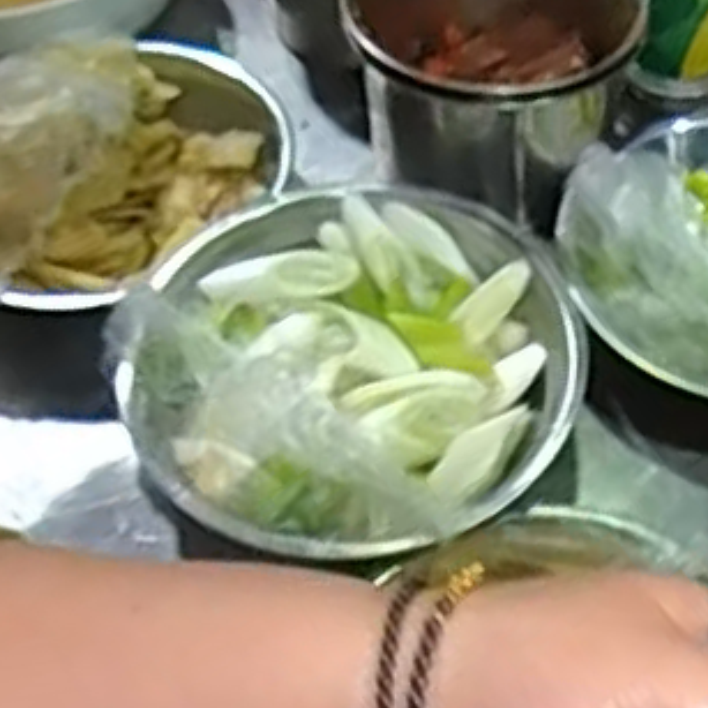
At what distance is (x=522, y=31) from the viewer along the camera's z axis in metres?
0.739

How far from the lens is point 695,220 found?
2.045 ft

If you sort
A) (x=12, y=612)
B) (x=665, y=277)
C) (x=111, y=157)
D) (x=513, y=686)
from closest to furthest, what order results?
(x=513, y=686) → (x=12, y=612) → (x=665, y=277) → (x=111, y=157)

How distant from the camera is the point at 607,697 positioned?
0.954 feet

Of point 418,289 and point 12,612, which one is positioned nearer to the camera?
point 12,612

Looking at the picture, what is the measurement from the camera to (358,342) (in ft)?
2.047

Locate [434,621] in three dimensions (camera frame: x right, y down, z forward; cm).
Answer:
(1.9, 6.0, 30.6)

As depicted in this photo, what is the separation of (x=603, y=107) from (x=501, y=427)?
0.189 metres

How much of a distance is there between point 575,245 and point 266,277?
0.155 meters

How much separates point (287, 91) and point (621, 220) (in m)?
0.256

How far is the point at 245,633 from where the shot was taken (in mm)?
313

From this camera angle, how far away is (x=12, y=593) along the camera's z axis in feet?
1.108

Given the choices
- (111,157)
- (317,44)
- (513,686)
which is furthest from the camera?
(317,44)

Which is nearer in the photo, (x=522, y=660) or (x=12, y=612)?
(x=522, y=660)

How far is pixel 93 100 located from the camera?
2.219 feet

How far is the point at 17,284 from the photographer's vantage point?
655 mm

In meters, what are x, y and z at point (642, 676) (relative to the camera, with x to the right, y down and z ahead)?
(0.064, 0.071, 0.290)

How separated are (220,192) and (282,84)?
0.111m

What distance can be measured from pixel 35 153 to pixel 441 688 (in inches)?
16.92

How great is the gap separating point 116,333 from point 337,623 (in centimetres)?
32.5

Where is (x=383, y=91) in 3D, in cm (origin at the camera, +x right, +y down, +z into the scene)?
(1.5, -13.9, 67.5)

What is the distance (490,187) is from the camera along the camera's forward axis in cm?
70.0
